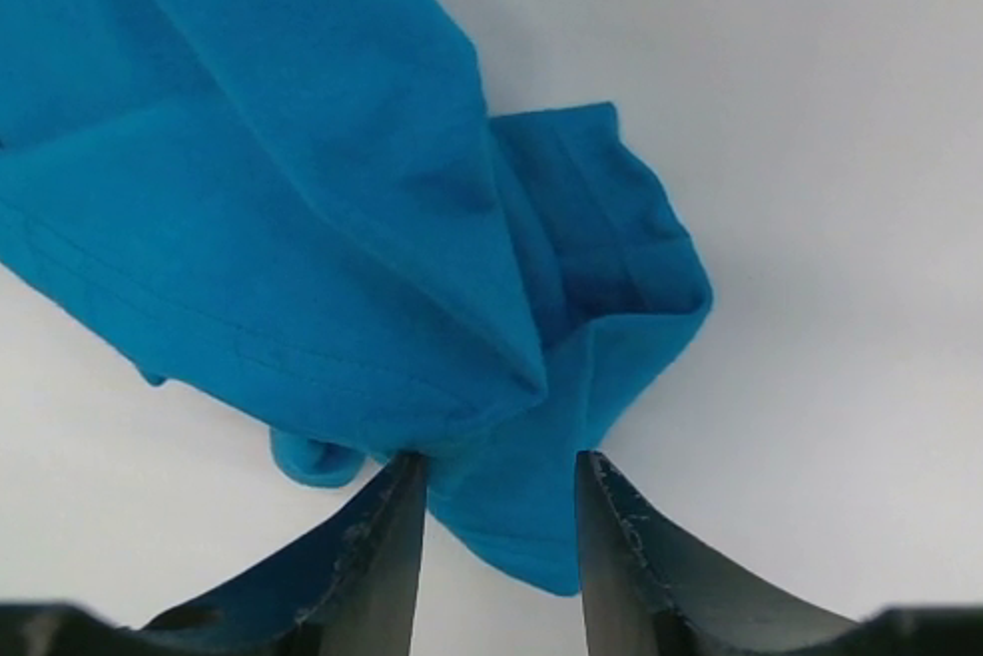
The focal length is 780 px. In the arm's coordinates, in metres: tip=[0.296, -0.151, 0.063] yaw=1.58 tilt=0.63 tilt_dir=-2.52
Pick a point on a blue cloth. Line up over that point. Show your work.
Blue cloth: pixel (200, 114)
Where the gripper would land: (526, 438)
Offset right in the picture ≈ -0.063 m
Offset up in the picture ≈ 0.065 m
Picture right, in the arm's axes = (cos(yaw), sin(yaw)) = (cos(1.58), sin(1.58)) = (-0.009, 1.000)
Picture up, in the arm's axes = (-sin(yaw), cos(yaw)) = (-1.000, -0.009)
Move = offset right * picture right + offset up * picture up = -0.063 * (-0.009, 1.000) + 0.065 * (-1.000, -0.009) = (-0.064, -0.064) m
New position = tip + move = (0.296, -0.151) + (-0.064, -0.064) = (0.232, -0.215) m
Distance to move = sqrt((-0.064)^2 + (-0.064)^2) = 0.091 m
Lined up before the move (within 0.02 m)? 0.091 >= 0.02, so no
